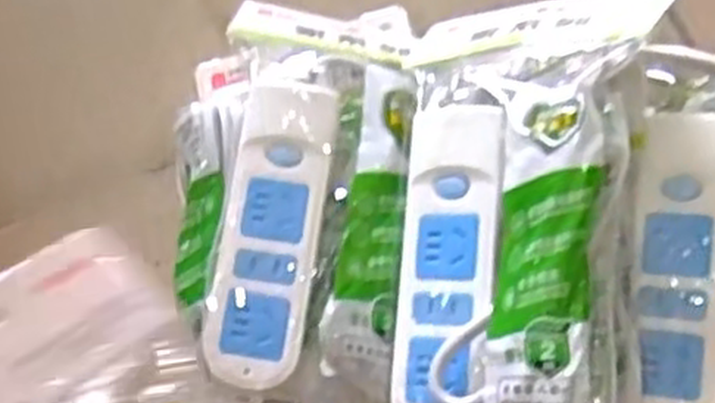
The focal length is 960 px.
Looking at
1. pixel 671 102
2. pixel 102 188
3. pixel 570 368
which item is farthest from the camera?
pixel 102 188

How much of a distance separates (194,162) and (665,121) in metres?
0.271

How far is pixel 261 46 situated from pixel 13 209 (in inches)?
8.10

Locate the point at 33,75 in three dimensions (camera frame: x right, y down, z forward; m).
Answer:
(-0.216, -0.084, 0.633)

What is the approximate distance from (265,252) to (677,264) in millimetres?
218

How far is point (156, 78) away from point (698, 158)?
33.8cm

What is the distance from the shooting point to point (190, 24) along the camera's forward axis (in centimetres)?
64.4

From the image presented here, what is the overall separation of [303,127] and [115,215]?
6.20 inches

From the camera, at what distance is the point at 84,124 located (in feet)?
2.060

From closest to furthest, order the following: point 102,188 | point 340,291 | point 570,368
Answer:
point 570,368 → point 340,291 → point 102,188

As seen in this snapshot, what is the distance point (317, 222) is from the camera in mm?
524

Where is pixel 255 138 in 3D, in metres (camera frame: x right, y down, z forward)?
(-0.057, -0.035, 0.537)

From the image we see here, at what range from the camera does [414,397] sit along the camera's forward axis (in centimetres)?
48.4

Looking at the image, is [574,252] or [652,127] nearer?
[574,252]

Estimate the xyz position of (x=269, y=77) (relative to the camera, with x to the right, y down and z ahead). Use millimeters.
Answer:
(-50, -71, 545)

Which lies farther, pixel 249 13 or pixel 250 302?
pixel 249 13

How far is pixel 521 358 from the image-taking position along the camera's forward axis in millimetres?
437

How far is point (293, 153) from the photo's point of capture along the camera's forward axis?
1.749 ft

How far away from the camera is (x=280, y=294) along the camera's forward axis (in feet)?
1.684

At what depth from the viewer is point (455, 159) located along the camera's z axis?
19.74 inches

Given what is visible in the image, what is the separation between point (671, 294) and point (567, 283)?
103mm

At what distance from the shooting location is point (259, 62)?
1.811 ft

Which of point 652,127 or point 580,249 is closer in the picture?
point 580,249
